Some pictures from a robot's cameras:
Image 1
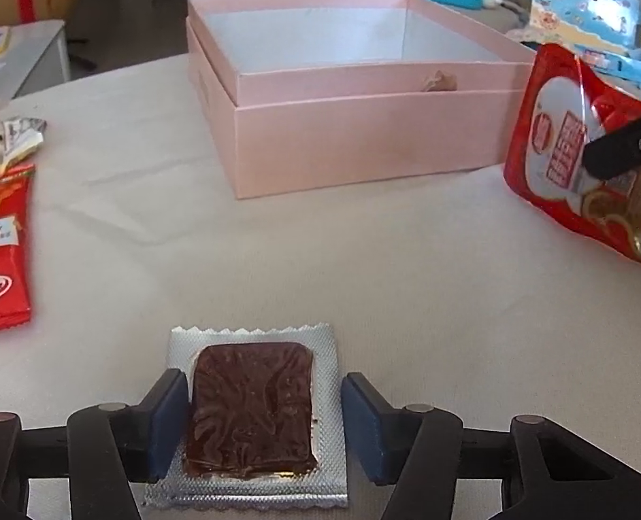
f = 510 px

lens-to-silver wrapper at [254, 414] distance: 15.2cm.
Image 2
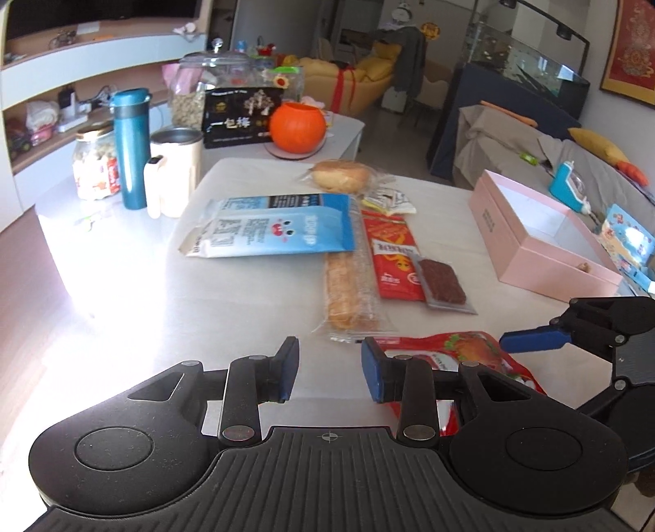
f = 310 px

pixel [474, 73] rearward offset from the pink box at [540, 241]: 125.2cm.
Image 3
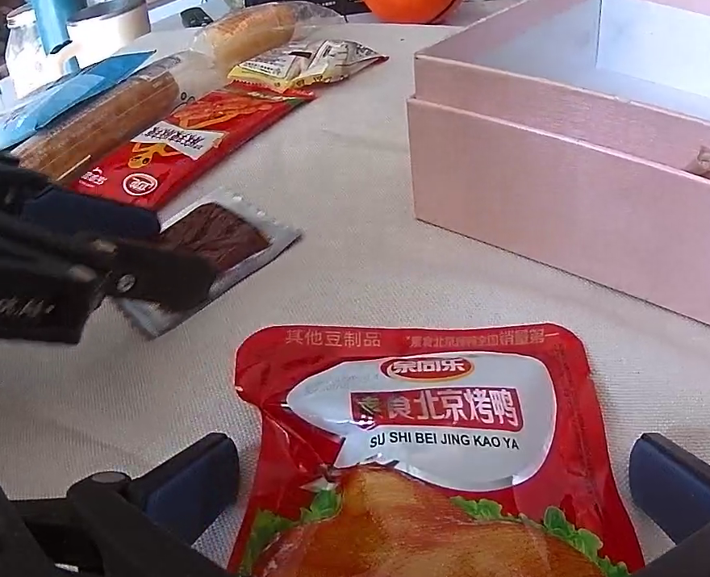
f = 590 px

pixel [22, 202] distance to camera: 18.7cm.
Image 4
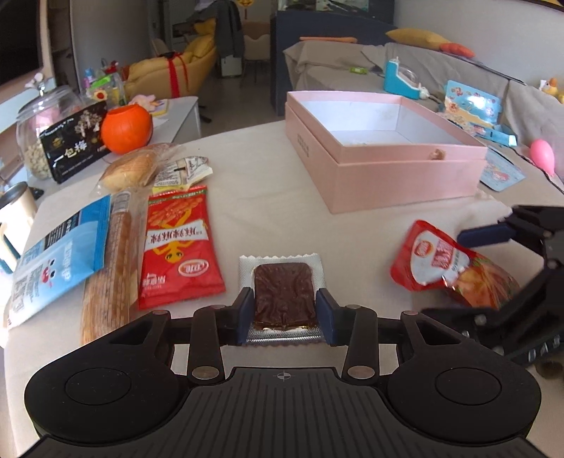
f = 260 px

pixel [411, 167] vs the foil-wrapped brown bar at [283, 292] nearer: The foil-wrapped brown bar at [283, 292].
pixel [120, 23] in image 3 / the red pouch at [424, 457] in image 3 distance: 56.1cm.
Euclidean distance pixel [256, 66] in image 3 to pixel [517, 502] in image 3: 29.5cm.
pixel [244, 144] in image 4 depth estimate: 34.6cm.
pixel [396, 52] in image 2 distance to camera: 159.2cm.
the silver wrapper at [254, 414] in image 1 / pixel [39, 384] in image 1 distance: 7.8cm.
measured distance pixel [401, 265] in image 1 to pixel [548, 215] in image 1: 10.1cm.
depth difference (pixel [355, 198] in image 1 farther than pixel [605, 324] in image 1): 5.7cm.
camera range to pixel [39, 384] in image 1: 15.6cm.
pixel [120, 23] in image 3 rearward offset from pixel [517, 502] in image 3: 40.8cm.
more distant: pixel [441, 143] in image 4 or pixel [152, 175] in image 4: Pixel [441, 143] in image 4.
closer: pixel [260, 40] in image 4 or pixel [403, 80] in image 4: Pixel [403, 80] in image 4.
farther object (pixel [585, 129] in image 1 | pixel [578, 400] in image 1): Pixel [585, 129] in image 1.
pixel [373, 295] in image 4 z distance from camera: 16.9cm.
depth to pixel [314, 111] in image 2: 72.3cm.
